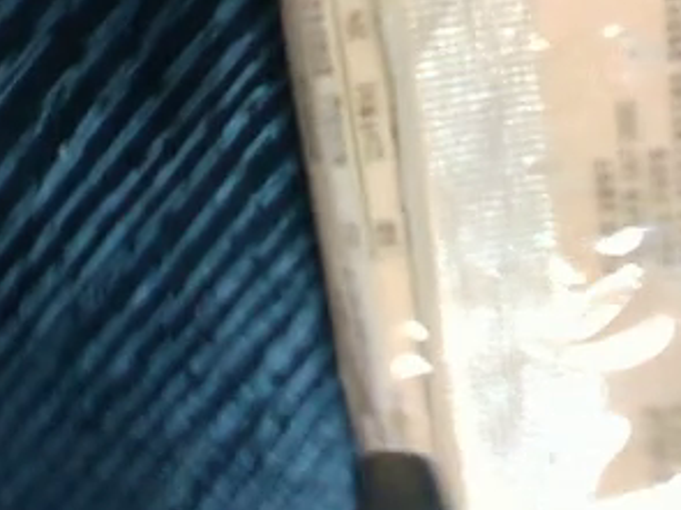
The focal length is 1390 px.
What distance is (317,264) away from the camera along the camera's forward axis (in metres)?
0.172

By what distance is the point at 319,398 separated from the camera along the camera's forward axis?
17.9 centimetres

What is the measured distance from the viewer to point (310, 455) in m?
0.182

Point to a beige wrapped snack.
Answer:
(569, 220)

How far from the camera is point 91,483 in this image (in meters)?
0.183

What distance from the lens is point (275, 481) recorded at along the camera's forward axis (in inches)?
7.22

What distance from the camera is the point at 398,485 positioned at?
4.12 inches

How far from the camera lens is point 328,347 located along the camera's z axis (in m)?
0.176
